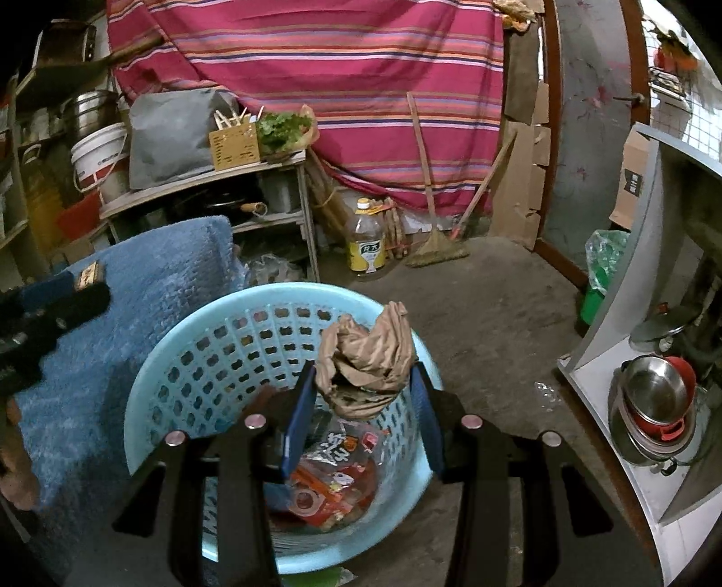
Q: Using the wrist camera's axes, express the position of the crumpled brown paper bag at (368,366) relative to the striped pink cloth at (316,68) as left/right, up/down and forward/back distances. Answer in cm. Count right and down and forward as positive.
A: [18.8, 95.1, -72.5]
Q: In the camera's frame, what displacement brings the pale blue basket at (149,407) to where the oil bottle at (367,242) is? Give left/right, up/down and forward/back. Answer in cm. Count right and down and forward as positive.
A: [19.6, -30.6, 91.4]
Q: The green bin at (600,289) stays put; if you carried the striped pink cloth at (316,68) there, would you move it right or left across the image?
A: right
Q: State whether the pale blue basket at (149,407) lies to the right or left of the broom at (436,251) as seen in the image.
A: left
